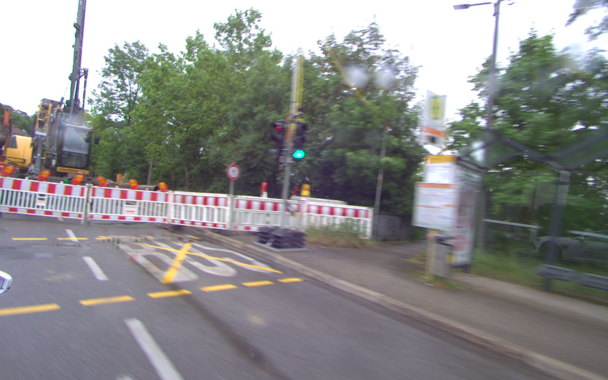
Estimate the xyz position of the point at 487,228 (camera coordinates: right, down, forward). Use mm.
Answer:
(6569, 1049, 11280)

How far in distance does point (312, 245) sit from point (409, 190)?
5.39 metres

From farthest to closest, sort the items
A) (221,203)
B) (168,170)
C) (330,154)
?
1. (168,170)
2. (330,154)
3. (221,203)

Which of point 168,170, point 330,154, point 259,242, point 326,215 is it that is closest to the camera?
point 259,242

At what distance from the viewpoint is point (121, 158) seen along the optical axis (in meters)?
32.0

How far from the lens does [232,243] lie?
8.11 meters

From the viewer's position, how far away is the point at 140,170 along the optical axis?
91.4ft

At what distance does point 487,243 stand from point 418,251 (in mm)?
2672

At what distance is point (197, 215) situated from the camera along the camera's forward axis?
10296 mm

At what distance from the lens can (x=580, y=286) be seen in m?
6.28

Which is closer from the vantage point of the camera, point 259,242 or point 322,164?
point 259,242

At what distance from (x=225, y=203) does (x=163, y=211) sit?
578 cm

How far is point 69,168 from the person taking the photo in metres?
12.2

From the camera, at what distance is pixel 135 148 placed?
27010mm

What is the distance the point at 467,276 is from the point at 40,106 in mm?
13287

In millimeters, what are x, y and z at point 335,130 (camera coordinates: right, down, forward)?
(1001, -2175, 10427)

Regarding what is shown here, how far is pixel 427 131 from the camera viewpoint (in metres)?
5.41

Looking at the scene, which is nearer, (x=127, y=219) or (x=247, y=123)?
(x=127, y=219)

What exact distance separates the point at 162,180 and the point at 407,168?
2048 cm

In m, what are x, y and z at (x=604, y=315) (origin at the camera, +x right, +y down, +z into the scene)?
(4.78, 1.80, 4.98)

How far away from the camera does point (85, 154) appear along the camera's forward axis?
12.5m

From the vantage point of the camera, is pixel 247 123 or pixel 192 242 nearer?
pixel 192 242

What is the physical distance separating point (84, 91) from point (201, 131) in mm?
24788
